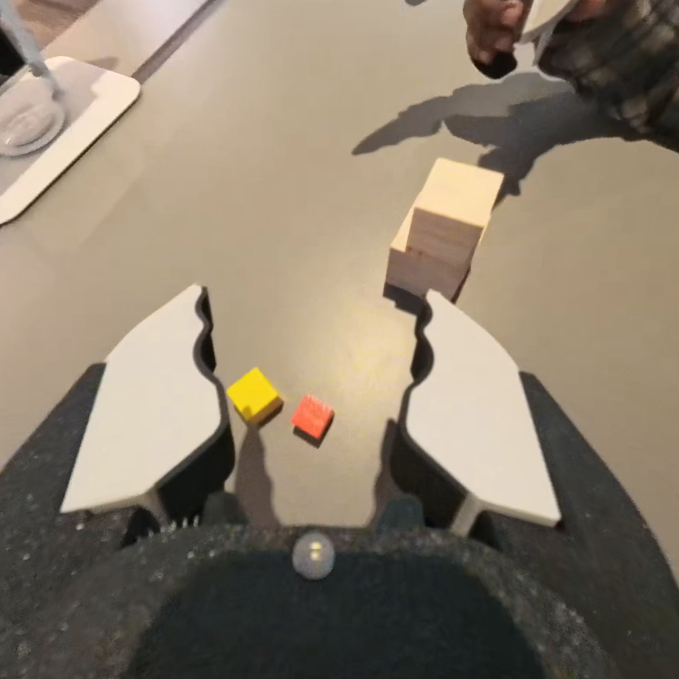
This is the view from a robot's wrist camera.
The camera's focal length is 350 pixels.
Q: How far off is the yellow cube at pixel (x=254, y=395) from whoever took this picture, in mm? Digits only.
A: 226
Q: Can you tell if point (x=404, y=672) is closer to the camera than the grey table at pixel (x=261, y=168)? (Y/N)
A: Y.
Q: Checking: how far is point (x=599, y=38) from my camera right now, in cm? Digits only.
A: 25.8
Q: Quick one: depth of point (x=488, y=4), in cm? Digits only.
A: 23.9
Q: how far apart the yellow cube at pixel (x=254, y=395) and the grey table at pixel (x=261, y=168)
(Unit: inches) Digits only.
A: 8.8
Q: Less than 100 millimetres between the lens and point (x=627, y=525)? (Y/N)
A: Y.
